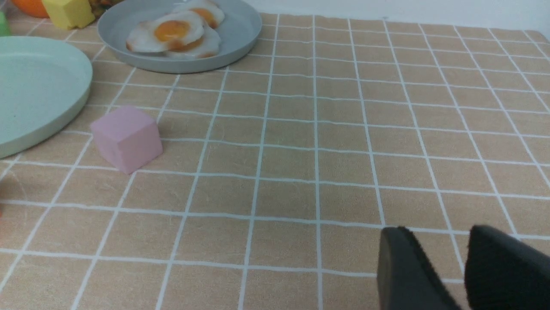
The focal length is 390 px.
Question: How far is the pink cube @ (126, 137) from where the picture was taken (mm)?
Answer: 286mm.

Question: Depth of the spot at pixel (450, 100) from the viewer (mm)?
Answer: 404mm.

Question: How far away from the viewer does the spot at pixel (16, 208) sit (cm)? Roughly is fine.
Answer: 28cm.

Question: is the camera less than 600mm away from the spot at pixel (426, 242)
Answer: Yes.

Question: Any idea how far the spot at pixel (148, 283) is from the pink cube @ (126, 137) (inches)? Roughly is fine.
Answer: 4in.

